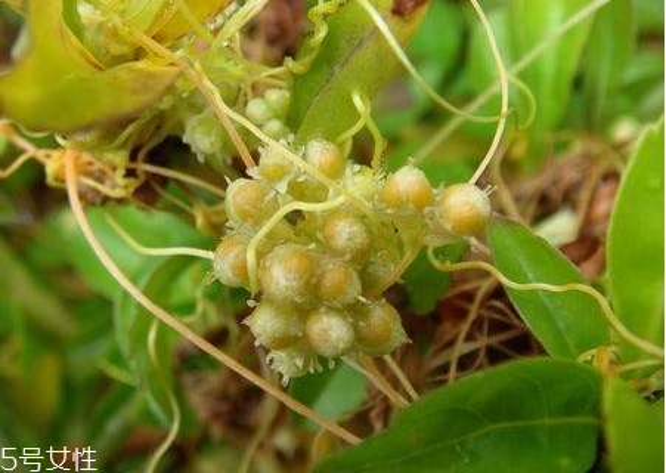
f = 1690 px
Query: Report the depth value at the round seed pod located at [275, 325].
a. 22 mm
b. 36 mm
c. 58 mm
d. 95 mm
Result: d. 95 mm
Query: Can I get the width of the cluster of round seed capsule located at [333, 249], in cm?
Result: 1.3 cm
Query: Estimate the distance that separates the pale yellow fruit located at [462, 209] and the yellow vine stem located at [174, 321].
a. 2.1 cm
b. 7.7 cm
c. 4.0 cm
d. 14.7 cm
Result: a. 2.1 cm
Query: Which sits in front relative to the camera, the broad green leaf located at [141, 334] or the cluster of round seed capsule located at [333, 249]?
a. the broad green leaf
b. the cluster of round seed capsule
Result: b. the cluster of round seed capsule
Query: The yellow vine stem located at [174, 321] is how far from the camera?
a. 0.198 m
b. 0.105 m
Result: b. 0.105 m
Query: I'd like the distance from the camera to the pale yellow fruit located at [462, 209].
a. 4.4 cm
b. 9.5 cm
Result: b. 9.5 cm
